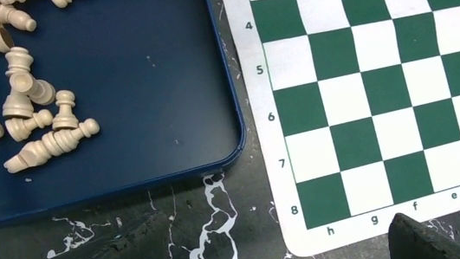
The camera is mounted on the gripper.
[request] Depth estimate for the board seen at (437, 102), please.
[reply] 31.3 centimetres
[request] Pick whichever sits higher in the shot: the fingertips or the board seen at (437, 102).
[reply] the board seen at (437, 102)
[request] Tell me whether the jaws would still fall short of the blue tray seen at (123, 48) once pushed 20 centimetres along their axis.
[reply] nope
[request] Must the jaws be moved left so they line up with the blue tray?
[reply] yep
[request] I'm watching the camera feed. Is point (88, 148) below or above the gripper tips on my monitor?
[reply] above
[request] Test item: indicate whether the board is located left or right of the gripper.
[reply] right
